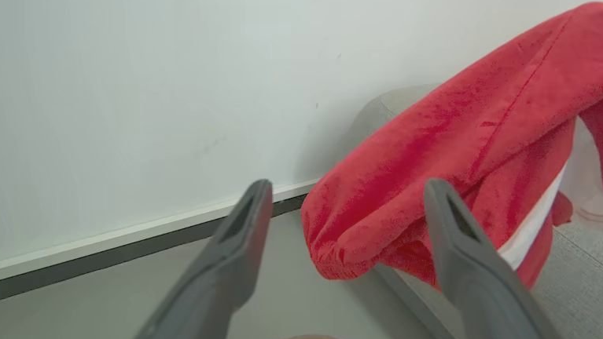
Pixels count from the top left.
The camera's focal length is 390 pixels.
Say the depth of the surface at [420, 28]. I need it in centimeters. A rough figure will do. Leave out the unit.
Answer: 80
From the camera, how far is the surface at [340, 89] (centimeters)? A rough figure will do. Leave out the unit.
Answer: 76
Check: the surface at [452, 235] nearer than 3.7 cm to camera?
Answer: no
